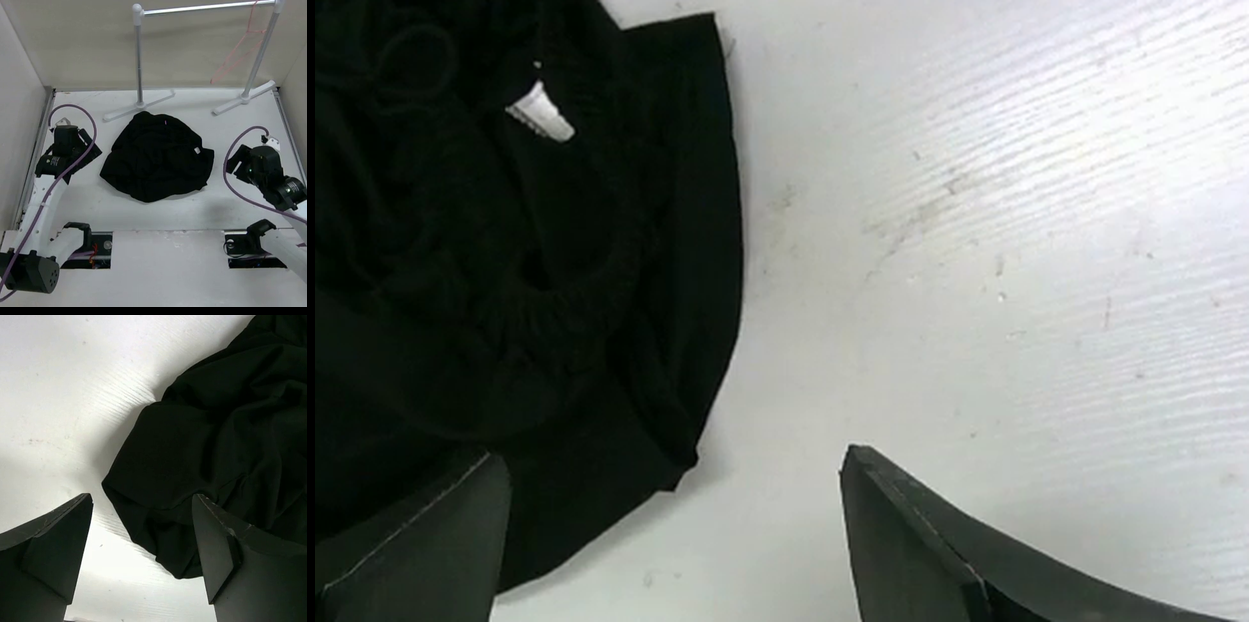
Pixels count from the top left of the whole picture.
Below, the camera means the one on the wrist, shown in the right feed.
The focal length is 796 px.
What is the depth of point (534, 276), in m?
0.323
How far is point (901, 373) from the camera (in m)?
0.300
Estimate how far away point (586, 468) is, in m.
0.322
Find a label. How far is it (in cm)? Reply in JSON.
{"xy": [542, 109], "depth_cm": 32.9}
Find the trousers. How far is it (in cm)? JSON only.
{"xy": [355, 259], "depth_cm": 33.1}
